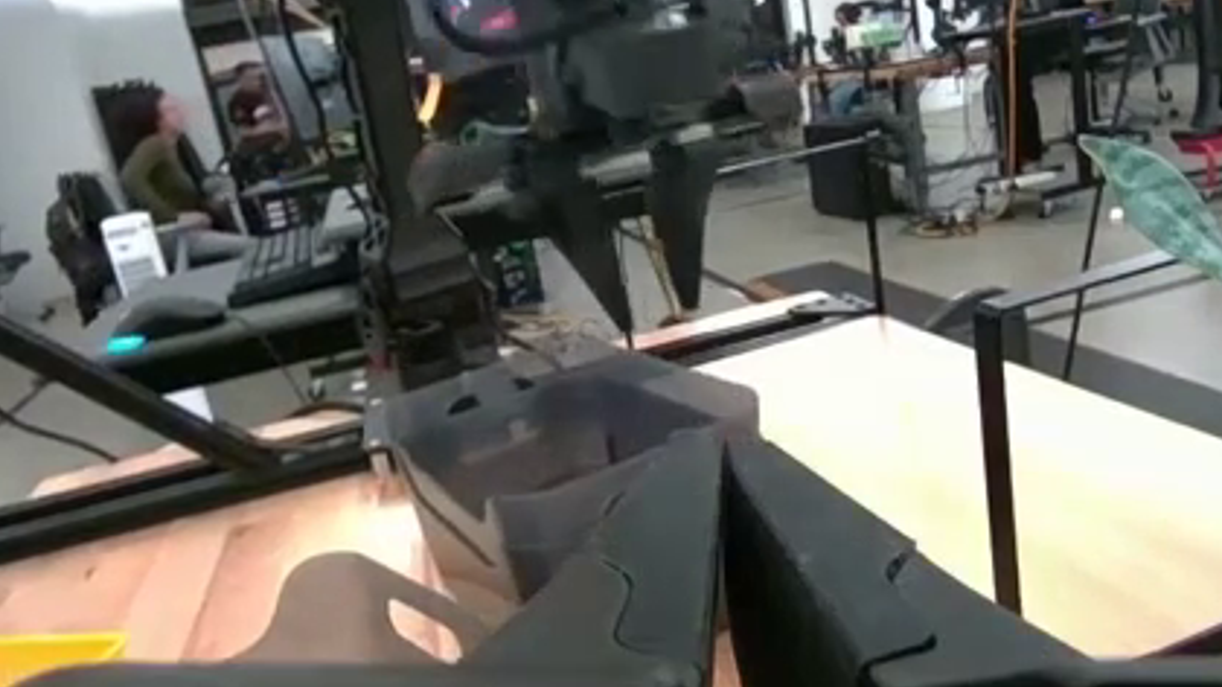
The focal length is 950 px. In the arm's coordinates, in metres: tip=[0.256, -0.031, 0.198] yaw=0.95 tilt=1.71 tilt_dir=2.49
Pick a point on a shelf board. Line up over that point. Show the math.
Shelf board: pixel (1109, 499)
Where the gripper would land: below the image
Gap right in the image ~ 0.176 m
Gap up in the image ~ 0.292 m
Image right, in the arm's axes = (cos(yaw), sin(yaw)) = (cos(0.95), sin(0.95)) = (0.582, 0.813)
Image up, in the arm's axes = (-sin(yaw), cos(yaw)) = (-0.813, 0.582)
Move = gap right * image right + gap up * image up = 0.176 * (0.582, 0.813) + 0.292 * (-0.813, 0.582) = (-0.135, 0.313) m
Target = tip + move = (0.256, -0.031) + (-0.135, 0.313) = (0.121, 0.282) m
Distance to move = sqrt((-0.135)**2 + 0.313**2) = 0.341 m
Lined up to begin with (within 0.02 m)? 0.341 >= 0.02, so no
